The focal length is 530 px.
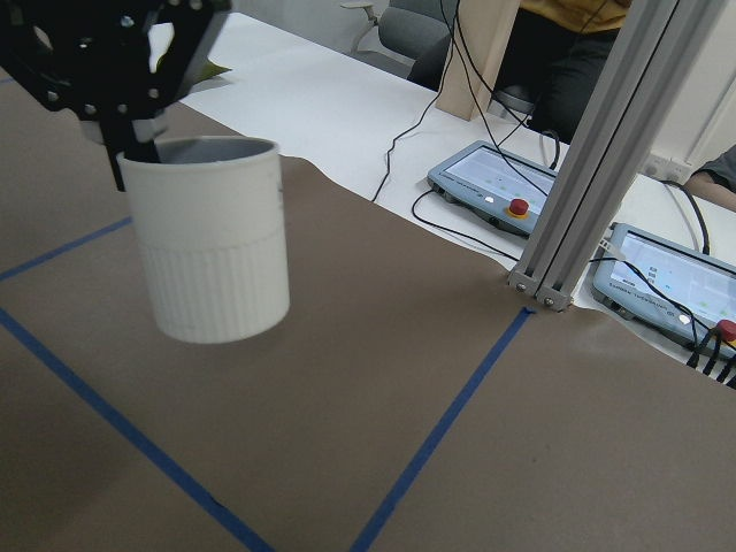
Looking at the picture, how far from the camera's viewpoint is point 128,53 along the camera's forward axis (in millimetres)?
291

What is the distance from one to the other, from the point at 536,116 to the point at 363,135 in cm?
50.9

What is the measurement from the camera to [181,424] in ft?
1.320

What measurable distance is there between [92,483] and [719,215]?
1.140m

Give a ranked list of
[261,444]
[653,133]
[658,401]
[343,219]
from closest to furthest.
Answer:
1. [261,444]
2. [653,133]
3. [658,401]
4. [343,219]

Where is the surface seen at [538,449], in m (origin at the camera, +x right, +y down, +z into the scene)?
(0.139, 0.144, 0.437)

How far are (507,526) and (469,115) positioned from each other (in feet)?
3.233

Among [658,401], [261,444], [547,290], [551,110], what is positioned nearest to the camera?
[261,444]

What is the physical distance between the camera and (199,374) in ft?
1.448

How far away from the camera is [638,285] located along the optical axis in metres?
0.767

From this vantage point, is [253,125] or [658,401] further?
[253,125]

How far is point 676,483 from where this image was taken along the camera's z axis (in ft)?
1.416

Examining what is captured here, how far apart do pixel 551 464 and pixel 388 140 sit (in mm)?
768

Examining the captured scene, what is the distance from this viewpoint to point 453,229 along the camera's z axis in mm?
855

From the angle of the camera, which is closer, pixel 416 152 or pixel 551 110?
pixel 416 152

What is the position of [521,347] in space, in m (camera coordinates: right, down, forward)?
(0.150, 0.073, 0.524)

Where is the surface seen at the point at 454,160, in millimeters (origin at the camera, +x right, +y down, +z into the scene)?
(157, -210, 979)

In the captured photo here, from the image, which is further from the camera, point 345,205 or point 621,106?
point 345,205

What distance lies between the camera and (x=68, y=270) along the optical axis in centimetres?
50.8

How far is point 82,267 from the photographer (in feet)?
1.690

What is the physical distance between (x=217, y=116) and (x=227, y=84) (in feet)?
0.529

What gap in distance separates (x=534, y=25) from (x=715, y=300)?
982 mm

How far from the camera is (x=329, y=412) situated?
1.419 ft
